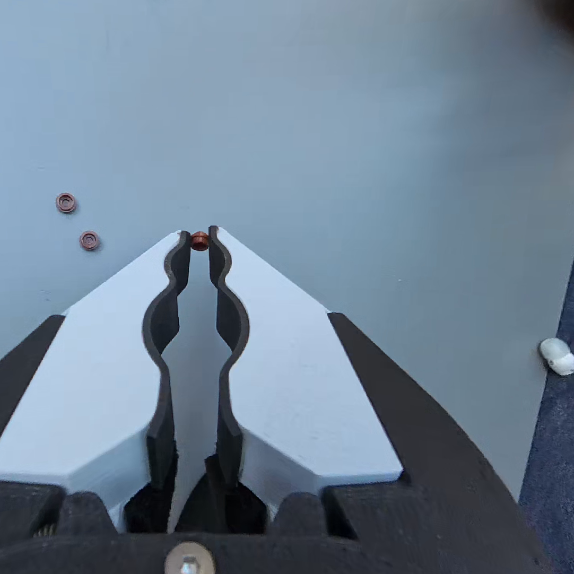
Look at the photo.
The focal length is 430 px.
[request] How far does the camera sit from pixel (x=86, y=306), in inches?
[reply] approx. 3.6 inches
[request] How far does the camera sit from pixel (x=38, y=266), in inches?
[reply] approx. 6.1 inches
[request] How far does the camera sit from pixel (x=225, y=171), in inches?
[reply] approx. 7.6 inches
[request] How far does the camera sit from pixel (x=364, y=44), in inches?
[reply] approx. 8.9 inches
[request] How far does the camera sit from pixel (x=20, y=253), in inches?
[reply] approx. 5.9 inches
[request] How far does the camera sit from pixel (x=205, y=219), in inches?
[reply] approx. 7.4 inches
